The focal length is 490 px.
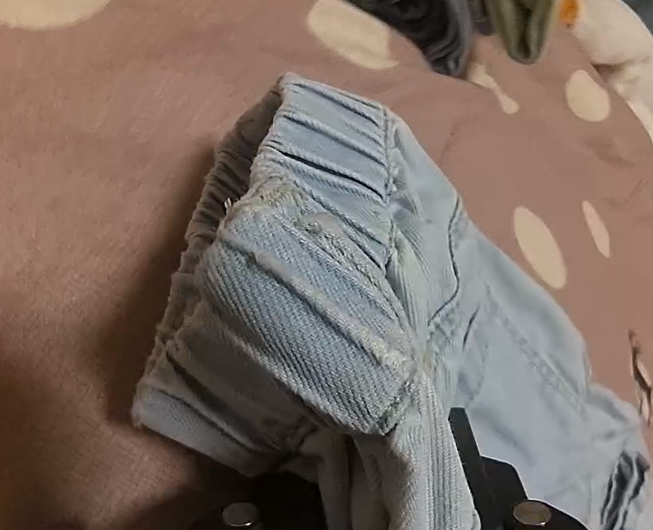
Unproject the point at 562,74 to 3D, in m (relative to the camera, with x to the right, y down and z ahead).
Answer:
(0.267, -0.229, 0.487)

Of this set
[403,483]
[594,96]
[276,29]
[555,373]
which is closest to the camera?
[403,483]

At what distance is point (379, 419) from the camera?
0.239 feet

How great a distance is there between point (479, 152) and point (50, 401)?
30.6 cm

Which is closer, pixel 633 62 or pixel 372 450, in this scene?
pixel 372 450

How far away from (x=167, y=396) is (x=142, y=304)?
0.042 m

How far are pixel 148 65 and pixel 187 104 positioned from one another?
2.2cm

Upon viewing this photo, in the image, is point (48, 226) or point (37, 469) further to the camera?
point (48, 226)

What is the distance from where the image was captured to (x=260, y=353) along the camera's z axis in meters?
0.074

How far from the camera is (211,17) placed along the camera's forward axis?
0.628 ft

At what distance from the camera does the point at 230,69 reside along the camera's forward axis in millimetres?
186

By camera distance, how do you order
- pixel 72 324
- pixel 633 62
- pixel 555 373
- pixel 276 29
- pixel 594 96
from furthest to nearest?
1. pixel 633 62
2. pixel 594 96
3. pixel 276 29
4. pixel 555 373
5. pixel 72 324

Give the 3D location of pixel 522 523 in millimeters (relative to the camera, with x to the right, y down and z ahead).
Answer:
(33, 45, 70)

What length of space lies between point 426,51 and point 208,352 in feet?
1.088

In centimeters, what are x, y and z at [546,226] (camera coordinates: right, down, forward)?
(17.3, -3.2, 35.5)

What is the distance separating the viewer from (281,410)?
0.083 meters

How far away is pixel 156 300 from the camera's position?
126 mm

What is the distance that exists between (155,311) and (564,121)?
0.517 meters

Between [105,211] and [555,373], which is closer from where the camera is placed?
[105,211]

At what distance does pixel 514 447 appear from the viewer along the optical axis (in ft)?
0.499

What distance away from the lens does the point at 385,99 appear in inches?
10.22

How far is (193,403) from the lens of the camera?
3.42 inches

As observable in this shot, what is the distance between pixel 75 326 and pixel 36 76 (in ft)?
0.269
